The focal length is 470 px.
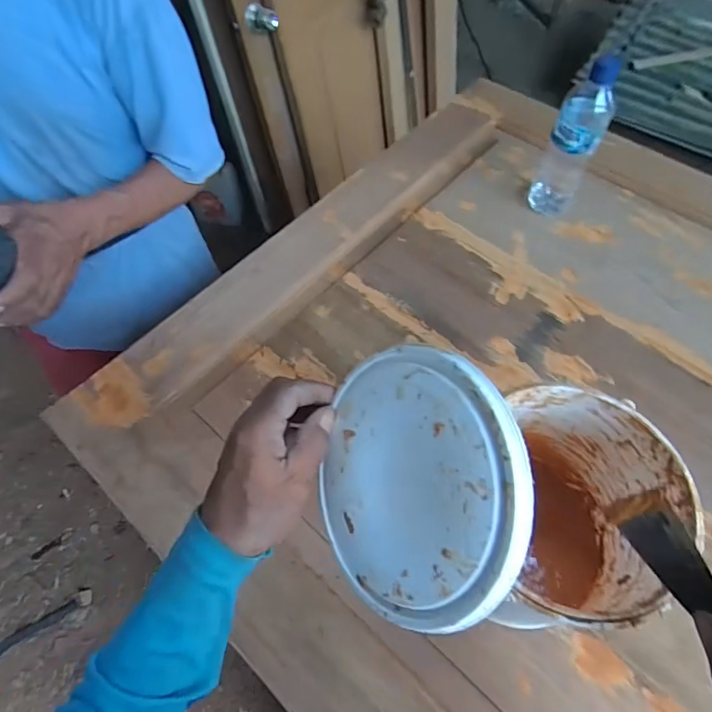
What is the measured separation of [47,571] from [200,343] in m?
1.12

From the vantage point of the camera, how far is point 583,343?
2.112 feet

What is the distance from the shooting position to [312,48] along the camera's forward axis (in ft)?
5.31

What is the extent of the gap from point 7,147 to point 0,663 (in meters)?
1.34

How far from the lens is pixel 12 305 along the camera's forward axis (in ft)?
1.56

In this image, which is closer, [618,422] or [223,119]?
[618,422]

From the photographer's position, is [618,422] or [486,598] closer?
[486,598]

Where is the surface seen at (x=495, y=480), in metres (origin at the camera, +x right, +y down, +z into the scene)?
(0.074, 0.066, 0.251)

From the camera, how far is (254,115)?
5.155ft

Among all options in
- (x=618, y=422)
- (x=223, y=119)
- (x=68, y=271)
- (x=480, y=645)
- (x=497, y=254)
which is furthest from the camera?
(x=223, y=119)

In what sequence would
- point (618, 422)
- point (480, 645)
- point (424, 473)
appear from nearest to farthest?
1. point (424, 473)
2. point (618, 422)
3. point (480, 645)

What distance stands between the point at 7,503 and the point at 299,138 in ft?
4.80

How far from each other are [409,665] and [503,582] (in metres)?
0.29

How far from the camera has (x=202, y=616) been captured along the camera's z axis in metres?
0.31

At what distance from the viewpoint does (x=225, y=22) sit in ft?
4.63

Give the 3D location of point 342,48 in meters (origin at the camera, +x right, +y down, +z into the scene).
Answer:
(-0.048, -1.066, 1.640)

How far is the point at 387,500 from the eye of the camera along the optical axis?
308 mm

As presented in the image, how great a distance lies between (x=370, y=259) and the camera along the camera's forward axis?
73.7 centimetres

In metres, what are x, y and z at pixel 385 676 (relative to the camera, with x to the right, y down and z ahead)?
(0.029, 0.312, 0.460)

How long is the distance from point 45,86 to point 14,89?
0.118ft

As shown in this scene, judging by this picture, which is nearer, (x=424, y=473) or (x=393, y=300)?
(x=424, y=473)

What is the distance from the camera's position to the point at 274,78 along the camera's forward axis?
1.46m

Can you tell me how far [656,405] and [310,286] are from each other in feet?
1.63
